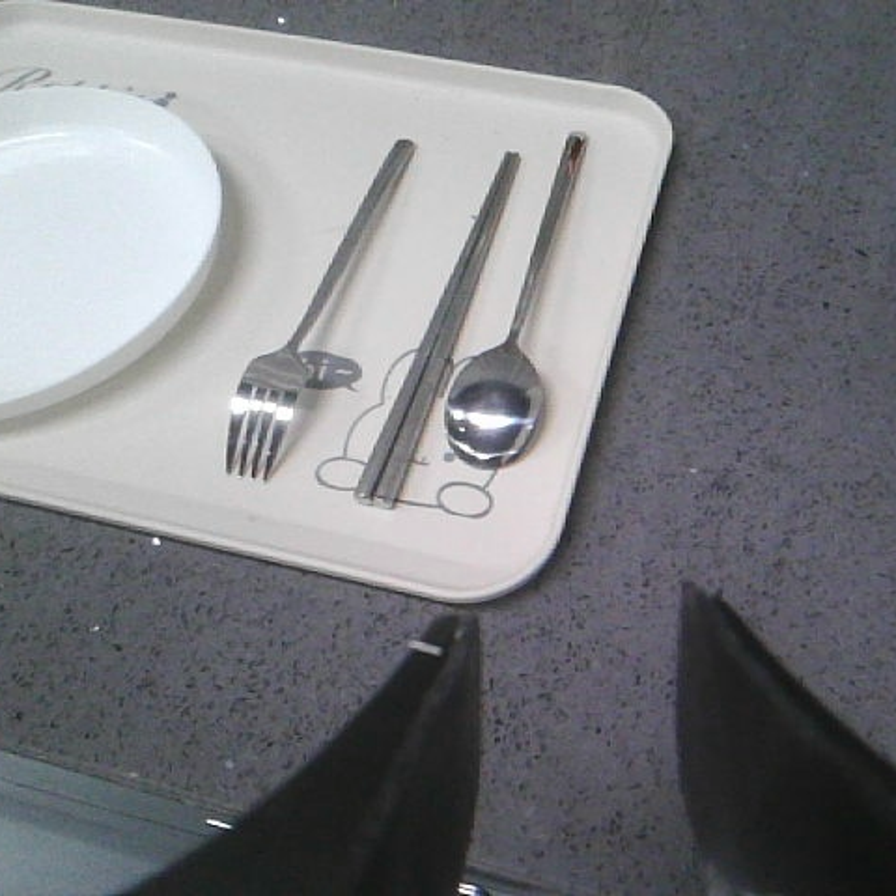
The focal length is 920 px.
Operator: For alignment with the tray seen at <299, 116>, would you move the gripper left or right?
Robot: Left.
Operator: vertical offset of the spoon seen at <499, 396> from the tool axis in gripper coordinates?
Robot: 4.2 cm down.
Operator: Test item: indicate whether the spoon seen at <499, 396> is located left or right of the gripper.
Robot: Left.
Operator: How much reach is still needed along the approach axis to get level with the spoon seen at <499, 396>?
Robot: 23.7 cm.
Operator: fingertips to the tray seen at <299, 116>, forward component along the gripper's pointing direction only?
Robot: 37.7 cm.
